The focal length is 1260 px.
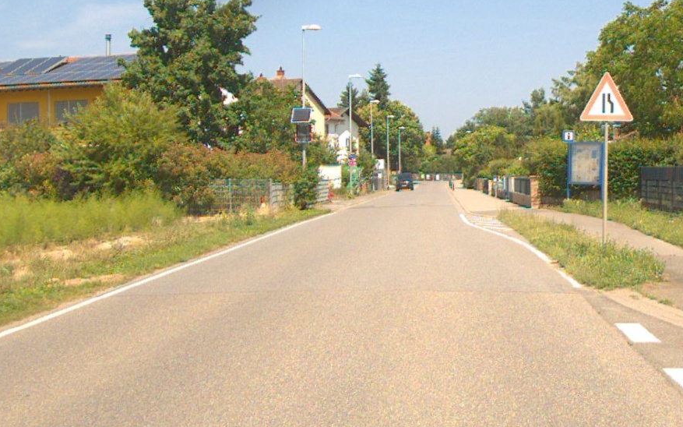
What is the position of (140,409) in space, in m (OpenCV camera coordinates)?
(-1.32, 1.23, 8.50)

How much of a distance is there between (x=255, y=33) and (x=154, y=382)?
162 ft

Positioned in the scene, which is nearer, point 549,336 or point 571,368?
point 571,368

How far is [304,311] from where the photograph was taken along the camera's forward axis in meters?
13.9

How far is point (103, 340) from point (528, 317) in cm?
442

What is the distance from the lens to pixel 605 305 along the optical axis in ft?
47.1

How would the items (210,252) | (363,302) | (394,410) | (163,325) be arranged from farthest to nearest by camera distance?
1. (210,252)
2. (363,302)
3. (163,325)
4. (394,410)

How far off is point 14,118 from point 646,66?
34.5m

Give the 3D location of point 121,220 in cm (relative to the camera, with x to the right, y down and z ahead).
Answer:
(-657, 21, 3853)

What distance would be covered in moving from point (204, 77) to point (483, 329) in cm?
4502

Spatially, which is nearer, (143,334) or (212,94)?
(143,334)

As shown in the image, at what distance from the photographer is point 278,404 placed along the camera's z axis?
27.9ft

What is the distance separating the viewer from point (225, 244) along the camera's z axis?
2838cm

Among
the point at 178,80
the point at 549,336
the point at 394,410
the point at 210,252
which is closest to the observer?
the point at 394,410

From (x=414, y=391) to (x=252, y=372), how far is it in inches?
64.7

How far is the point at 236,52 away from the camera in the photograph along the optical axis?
57958mm

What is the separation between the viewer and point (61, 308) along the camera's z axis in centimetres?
1546

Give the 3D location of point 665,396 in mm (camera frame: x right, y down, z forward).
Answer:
(2241, 1208, 8592)

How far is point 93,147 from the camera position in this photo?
47.5 metres

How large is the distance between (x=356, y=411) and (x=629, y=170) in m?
39.8

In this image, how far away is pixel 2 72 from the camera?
7186 centimetres

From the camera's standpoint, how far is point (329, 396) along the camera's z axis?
882cm

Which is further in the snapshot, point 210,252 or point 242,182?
point 242,182
